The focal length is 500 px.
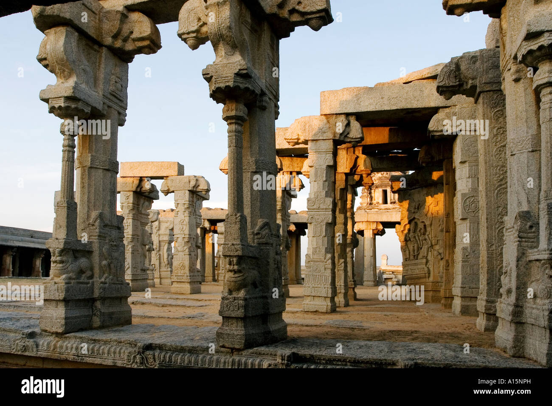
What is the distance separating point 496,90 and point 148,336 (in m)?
6.23

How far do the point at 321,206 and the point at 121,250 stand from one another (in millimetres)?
5360

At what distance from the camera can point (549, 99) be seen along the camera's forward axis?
17.0 feet

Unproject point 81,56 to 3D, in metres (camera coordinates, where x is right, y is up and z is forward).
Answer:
(-2.98, 2.24, 7.66)

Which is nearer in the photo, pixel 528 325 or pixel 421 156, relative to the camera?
pixel 528 325

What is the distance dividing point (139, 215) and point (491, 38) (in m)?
14.1

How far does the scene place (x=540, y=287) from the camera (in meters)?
5.12

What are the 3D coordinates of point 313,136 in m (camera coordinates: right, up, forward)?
(0.90, 1.61, 12.16)

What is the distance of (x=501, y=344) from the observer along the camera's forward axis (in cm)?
587

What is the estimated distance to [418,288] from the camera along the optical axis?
15.5 metres

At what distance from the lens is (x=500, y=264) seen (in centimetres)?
746

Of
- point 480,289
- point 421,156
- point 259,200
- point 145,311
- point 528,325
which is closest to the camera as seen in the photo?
point 528,325

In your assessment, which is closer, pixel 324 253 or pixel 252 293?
pixel 252 293

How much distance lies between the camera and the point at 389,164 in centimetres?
1750

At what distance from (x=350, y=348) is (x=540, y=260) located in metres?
2.24

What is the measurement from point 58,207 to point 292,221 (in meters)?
21.5

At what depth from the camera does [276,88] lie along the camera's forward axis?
7246 mm

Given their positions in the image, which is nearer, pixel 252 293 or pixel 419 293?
pixel 252 293

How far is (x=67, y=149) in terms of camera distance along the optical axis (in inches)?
286

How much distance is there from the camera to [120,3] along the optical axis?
798cm

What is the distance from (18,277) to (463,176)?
18868 mm

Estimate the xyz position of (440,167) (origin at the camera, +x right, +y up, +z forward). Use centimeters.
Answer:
(501, 109, 1520)

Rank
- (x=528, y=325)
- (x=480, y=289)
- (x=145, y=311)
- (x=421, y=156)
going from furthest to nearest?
(x=421, y=156), (x=145, y=311), (x=480, y=289), (x=528, y=325)
